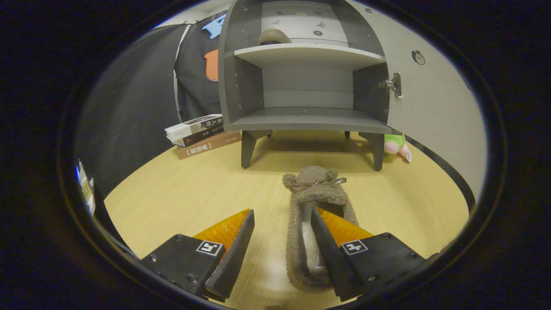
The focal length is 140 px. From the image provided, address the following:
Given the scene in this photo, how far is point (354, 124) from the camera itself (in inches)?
9.07

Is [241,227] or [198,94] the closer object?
[241,227]

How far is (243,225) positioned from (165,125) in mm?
1015

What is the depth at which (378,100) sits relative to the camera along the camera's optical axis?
0.261m

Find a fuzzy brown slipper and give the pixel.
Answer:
(316, 189)

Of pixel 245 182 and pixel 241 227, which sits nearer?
pixel 241 227

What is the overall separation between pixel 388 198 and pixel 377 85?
0.313 metres

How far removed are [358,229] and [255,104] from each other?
42.6cm

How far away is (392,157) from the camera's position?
1.136 ft

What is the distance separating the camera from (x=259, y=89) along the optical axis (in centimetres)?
41.4

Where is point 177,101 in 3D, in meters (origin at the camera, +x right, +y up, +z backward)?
(-0.750, 0.462, -0.722)

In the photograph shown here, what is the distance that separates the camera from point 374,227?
0.495 ft

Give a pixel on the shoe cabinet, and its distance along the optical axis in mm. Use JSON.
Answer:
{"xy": [308, 122], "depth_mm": 239}

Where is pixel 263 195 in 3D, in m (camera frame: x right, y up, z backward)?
(-0.030, -0.083, -0.249)

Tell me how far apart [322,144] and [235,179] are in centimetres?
31.2

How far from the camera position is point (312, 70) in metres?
0.386

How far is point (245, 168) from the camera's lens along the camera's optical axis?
341mm

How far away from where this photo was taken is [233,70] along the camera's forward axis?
239 mm
